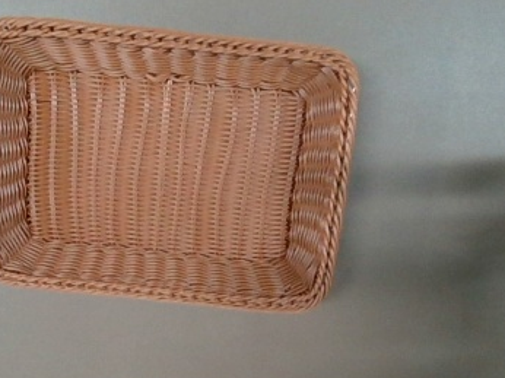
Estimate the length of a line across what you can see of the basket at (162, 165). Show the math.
Real size: about 24.1 cm
Edges: (143, 296), (170, 32)
Size in pixels = sqrt((170 - 143)^2 + (296 - 32)^2) = 265 px
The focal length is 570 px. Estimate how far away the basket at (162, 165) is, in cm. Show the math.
Distance from the camera = focal length * real size / size in pixels = 570 * 24.1 / 265 = 51.8 cm
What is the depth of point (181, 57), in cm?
51.7
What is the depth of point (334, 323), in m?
0.616
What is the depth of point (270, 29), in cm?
54.7
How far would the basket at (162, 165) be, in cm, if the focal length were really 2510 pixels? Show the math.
Distance from the camera = focal length * real size / size in pixels = 2510 * 24.1 / 265 = 228.3 cm
